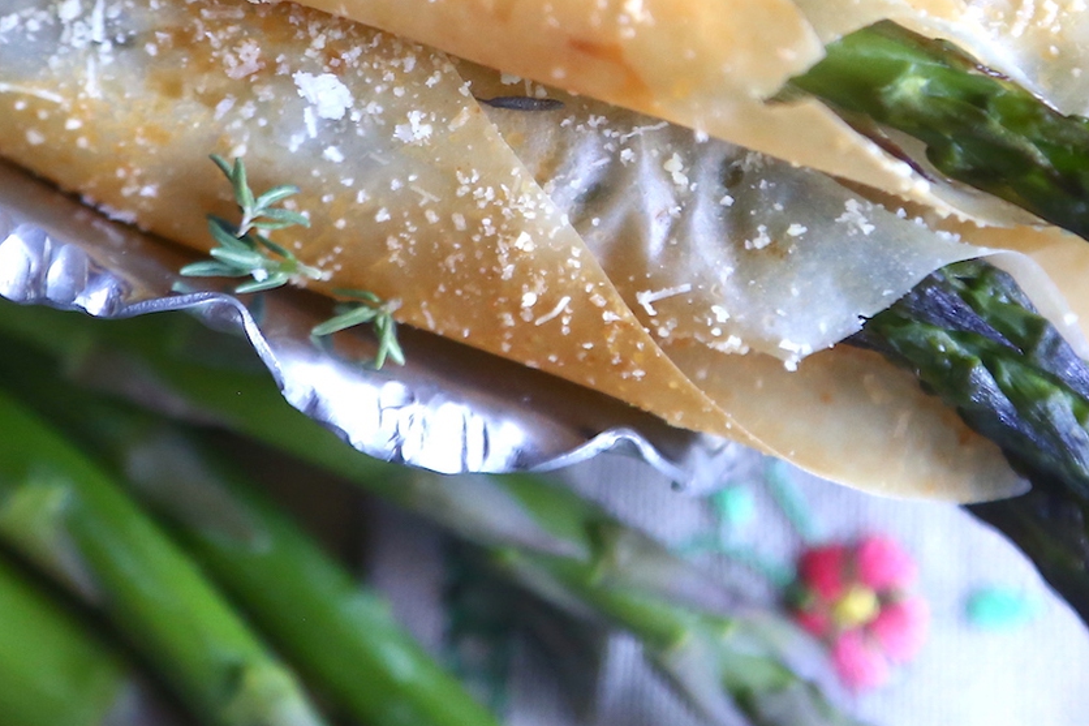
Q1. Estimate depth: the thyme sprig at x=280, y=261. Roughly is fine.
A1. Approximately 0.18 m.

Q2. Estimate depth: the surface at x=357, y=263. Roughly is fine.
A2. Approximately 0.19 m.

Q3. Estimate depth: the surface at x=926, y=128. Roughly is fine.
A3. Approximately 0.18 m.

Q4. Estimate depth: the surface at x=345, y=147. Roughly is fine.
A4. Approximately 0.19 m.

